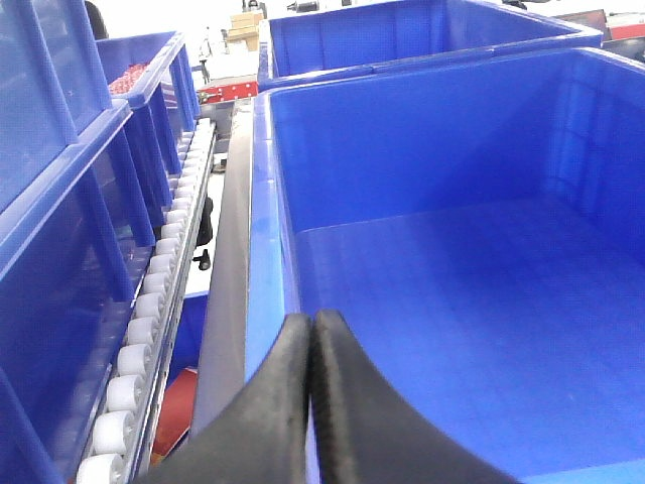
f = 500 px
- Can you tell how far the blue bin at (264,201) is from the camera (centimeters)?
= 28.9
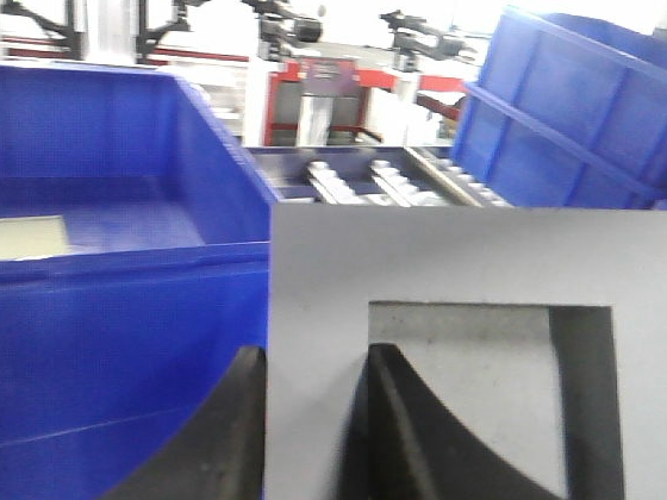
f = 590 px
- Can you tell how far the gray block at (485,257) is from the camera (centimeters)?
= 12.1
